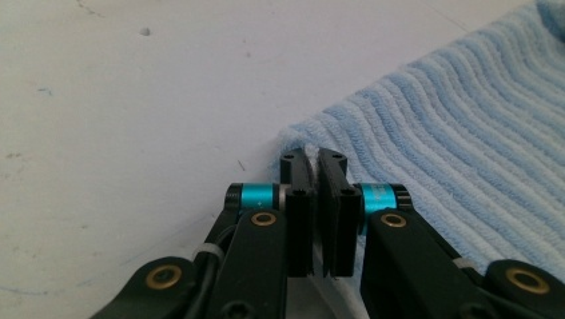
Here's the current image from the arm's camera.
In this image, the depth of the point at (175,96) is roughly 13.6 cm.
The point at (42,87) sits 12.9 cm from the camera.
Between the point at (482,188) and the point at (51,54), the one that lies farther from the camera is the point at (51,54).
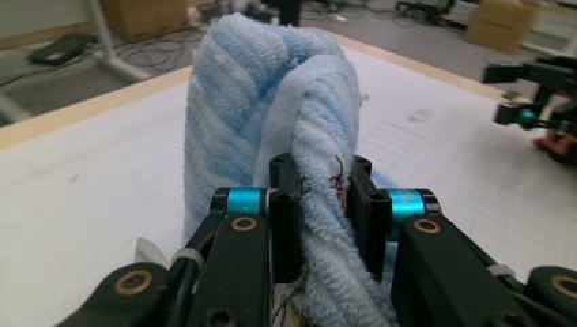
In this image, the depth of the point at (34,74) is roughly 159.7 cm.
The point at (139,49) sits 196.3 cm from the camera.
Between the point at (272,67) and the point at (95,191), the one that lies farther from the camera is the point at (95,191).
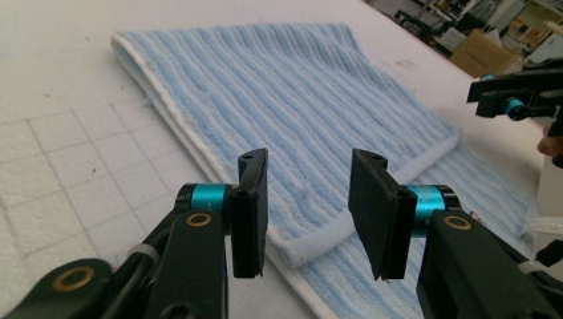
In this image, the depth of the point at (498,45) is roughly 246.4 cm.
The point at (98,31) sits 21.0 cm from the camera.
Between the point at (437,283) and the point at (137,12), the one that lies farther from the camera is the point at (137,12).
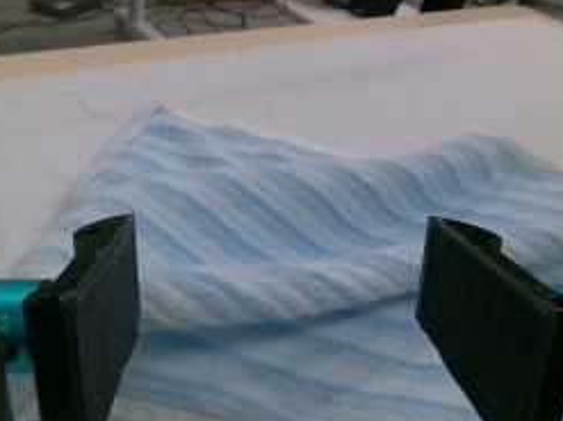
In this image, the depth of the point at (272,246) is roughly 21.5 cm.
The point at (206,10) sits 221.6 cm from the camera.
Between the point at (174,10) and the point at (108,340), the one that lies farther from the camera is the point at (174,10).
